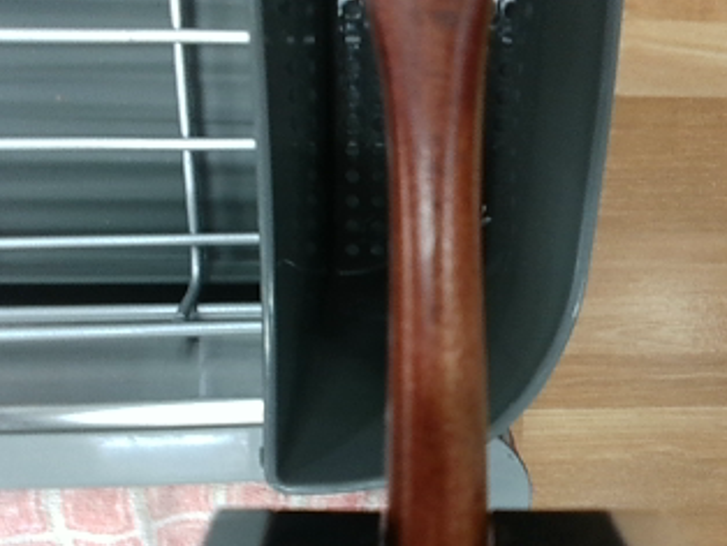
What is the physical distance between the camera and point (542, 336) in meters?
0.126

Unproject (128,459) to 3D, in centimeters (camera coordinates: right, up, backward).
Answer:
(-5.5, -4.4, -16.9)

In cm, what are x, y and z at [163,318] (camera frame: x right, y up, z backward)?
(-6.1, -1.4, -21.8)

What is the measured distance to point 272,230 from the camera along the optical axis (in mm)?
117

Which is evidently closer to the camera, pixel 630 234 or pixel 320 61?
pixel 320 61

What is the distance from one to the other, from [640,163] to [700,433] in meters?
0.131

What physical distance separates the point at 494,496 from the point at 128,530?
100mm

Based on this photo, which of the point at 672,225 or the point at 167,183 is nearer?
the point at 167,183

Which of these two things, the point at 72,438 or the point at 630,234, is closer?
the point at 72,438

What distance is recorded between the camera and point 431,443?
0.085m

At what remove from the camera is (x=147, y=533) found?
0.655ft

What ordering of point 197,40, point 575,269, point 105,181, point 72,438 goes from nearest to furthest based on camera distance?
point 575,269 < point 72,438 < point 197,40 < point 105,181

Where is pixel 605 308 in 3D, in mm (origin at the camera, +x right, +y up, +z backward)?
(101, -15, -294)

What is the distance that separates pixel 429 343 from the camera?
0.086m

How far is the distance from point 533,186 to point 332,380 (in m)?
0.065

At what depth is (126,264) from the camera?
0.779 feet

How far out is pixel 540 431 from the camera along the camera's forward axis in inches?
12.30

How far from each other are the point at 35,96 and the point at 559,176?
0.564 feet

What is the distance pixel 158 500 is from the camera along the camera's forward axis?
19.3 centimetres

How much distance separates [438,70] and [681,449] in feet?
0.951

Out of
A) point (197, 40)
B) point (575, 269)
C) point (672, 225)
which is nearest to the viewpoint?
point (575, 269)

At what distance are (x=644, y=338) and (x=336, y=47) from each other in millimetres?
183

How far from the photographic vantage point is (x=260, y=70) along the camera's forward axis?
0.108 metres
